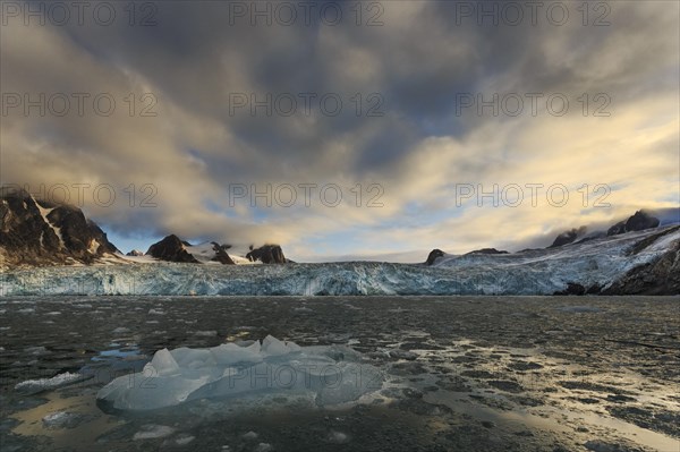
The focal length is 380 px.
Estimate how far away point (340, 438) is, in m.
4.629
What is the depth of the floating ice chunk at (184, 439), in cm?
455.9
